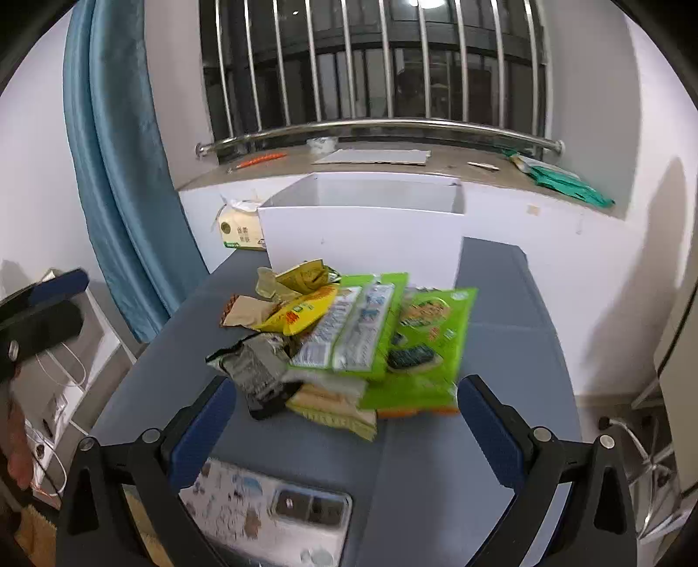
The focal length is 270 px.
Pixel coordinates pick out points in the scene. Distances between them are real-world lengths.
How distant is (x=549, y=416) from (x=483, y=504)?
0.121 meters

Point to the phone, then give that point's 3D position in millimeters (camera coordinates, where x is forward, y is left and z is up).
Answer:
[271,510], at (160, 58, -168)

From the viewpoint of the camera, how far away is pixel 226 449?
0.212m

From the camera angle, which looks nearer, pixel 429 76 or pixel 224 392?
pixel 224 392

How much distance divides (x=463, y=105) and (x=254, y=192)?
2.317 ft

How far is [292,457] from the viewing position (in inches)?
8.16

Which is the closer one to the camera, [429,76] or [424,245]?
[424,245]

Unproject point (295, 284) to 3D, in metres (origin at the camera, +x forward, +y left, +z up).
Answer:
(0.346, 0.063, 0.021)

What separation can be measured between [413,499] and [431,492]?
1.6 centimetres

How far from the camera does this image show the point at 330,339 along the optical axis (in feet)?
0.691

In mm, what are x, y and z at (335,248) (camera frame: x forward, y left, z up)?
(368, 12, 72)

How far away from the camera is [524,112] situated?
0.624m

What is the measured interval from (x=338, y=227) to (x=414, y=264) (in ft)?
0.368

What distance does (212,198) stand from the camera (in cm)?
60.0

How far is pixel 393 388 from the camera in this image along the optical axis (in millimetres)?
189

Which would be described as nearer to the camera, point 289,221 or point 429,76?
point 289,221

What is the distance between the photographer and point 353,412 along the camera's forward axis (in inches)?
8.07

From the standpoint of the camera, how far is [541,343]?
0.276 m
